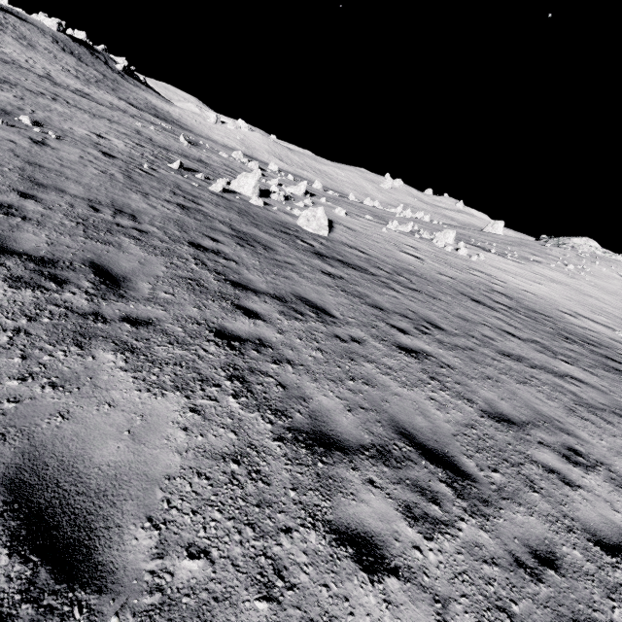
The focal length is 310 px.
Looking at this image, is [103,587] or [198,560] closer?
[103,587]

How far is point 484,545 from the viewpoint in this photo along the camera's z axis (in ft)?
10.8

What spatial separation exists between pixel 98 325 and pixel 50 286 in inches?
44.0

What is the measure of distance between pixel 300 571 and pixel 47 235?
6.66m

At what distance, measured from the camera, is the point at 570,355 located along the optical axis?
463 inches

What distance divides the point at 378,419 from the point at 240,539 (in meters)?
2.56

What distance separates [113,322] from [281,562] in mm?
3553

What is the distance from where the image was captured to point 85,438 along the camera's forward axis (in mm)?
2744

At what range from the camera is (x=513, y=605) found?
9.36 feet

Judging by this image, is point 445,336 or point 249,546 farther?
point 445,336

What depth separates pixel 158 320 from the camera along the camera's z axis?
4664 millimetres

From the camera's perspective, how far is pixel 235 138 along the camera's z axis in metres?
76.9

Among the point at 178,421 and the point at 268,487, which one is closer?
the point at 268,487

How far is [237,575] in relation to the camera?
7.51 feet

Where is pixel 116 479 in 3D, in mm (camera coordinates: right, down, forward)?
(-1598, 1383, 2551)

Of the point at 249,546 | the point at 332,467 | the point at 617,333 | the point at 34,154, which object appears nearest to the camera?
the point at 249,546

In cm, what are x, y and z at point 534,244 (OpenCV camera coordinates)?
(3050, -910, 4253)

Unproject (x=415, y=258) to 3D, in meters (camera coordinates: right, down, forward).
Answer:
(6.39, -3.24, 19.02)

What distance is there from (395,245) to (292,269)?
13.4 meters

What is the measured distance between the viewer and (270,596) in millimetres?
2256

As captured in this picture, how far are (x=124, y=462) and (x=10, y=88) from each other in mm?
30002

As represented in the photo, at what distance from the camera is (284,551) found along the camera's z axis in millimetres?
2545

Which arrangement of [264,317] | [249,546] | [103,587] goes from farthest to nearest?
[264,317]
[249,546]
[103,587]
